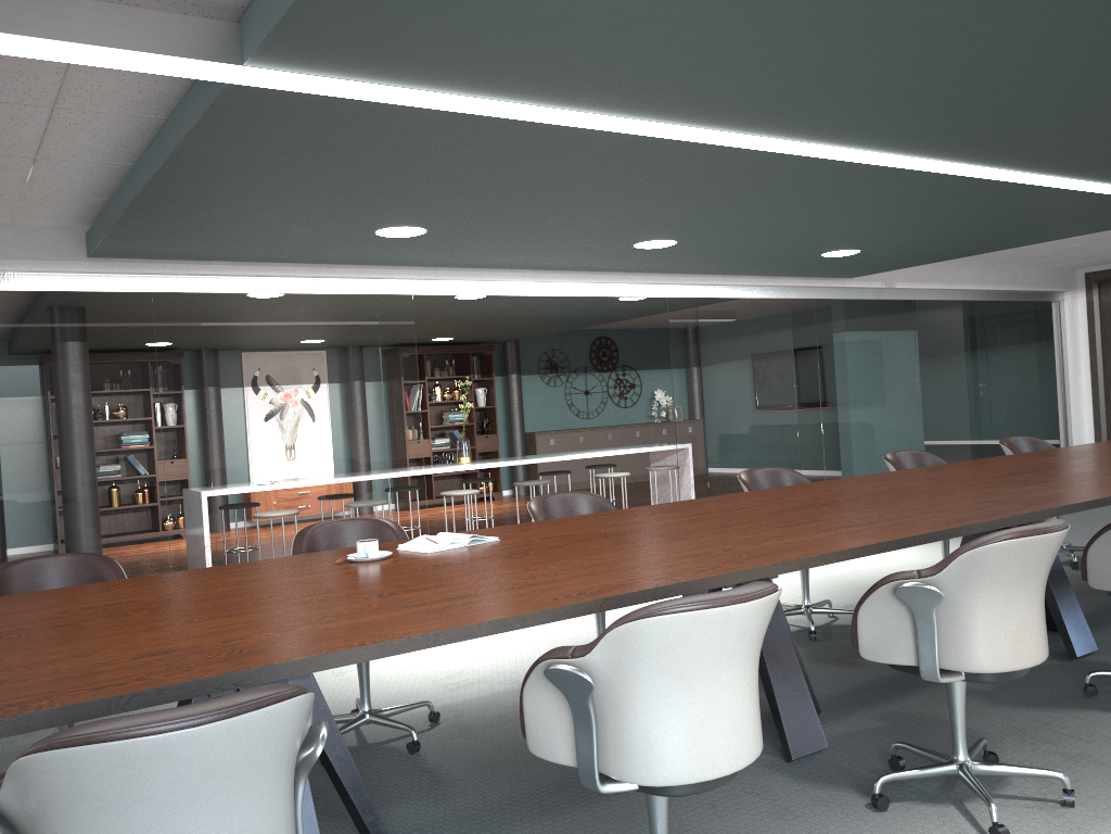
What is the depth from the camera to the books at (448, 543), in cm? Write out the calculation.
Edges: (402, 551), (491, 536)
Real span across the line of sight ≈ 29.4 cm
Span in pixels = √((491 - 402)² + (551 - 536)²) = 90 px
Focal length ≈ 960 px
Depth = focal length × real span / span in pixels = 960 × 29.4 / 90 = 313.6 cm
